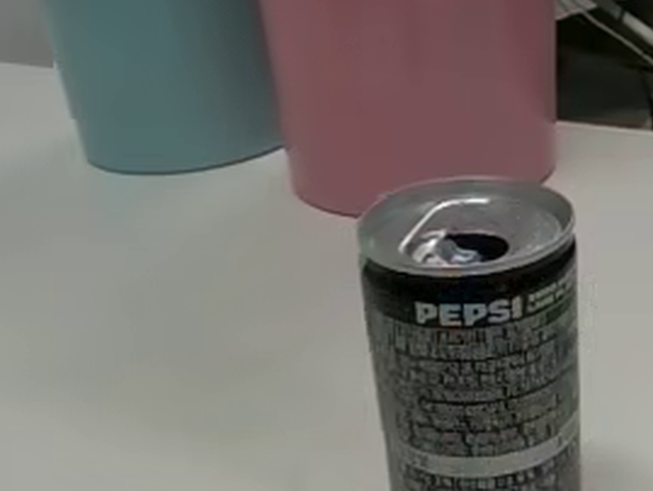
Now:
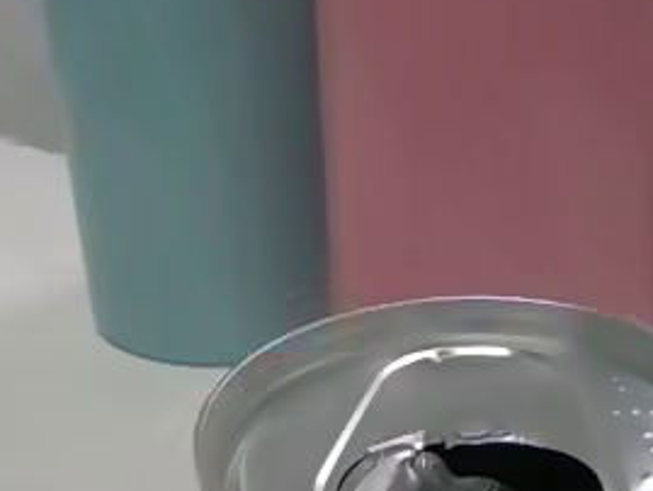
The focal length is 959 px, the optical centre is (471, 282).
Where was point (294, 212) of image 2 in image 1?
[237, 33]
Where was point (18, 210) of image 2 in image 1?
[0, 103]
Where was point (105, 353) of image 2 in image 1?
[98, 177]
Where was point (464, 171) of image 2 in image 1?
out of view
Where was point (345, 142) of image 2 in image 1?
out of view
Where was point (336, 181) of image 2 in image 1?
out of view
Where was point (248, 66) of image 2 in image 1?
out of view
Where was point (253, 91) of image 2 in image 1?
out of view
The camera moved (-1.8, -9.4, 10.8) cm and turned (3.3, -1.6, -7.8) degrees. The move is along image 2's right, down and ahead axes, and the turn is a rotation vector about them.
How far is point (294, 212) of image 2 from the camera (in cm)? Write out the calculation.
Match in image 1: (237, 33)
Lens distortion: small
Corrected for the turn = (237, 33) rotated by (-3.3, 1.6, 7.8) degrees = (300, 65)
Disparity in y = 65 - 212 = -147 px
Pixels from centre = 65 - 282 = -217 px
Depth = (focal length · move down - pixels from centre · move ahead) / disparity = (959 · (-9.4) - (-217) · 10.8) / (-147) = (-9014.6 - (-2343.6)) / (-147) = -6671 / (-147) = 45.4 cm
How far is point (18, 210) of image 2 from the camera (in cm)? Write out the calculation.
Match in image 1: (0, 103)
Lens distortion: small
Corrected for the turn = (0, 103) rotated by (-3.3, 1.6, 7.8) degrees = (62, 103)
Disparity in y = 103 - 210 = -107 px
Pixels from centre = 103 - 282 = -179 px
Depth = (focal length · move down - pixels from centre · move ahead) / disparity = (959 · (-9.4) - (-179) · 10.8) / (-107) = (-9014.6 - (-1933.2)) / (-107) = -7081.4 / (-107) = 66.2 cm
